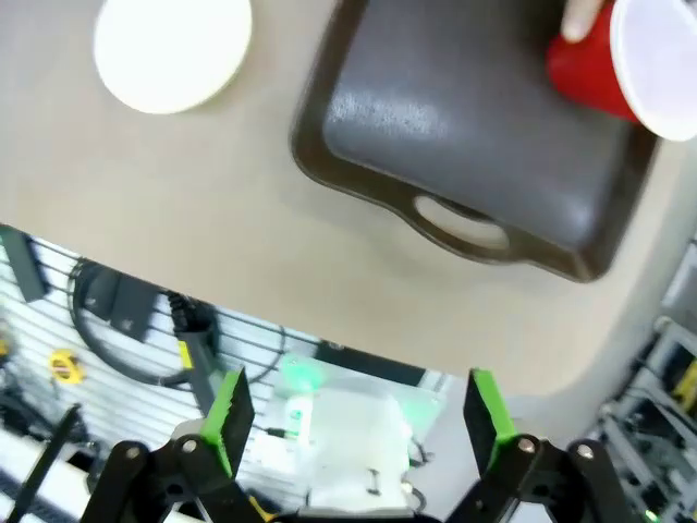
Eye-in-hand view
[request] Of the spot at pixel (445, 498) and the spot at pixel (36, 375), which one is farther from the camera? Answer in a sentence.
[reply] The spot at pixel (445, 498) is the more distant one.
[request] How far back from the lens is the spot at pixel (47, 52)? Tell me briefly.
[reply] About 238 millimeters from the camera.
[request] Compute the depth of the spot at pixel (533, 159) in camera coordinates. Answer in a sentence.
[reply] That's 286 millimeters.
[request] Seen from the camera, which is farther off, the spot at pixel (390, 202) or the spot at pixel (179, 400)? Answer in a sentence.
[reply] I think the spot at pixel (179, 400).
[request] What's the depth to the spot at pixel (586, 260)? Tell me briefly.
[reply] Somewhere near 309 millimeters.
